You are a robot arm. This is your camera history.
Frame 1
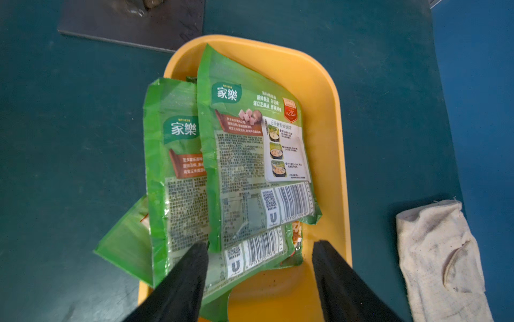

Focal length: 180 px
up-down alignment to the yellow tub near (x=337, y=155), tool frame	0.7 cm up
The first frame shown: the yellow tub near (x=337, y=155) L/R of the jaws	right
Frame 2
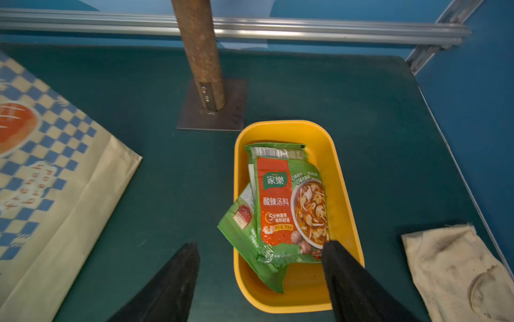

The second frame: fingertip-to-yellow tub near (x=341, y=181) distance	21.9 cm
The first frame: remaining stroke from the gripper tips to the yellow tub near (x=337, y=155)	9.3 cm
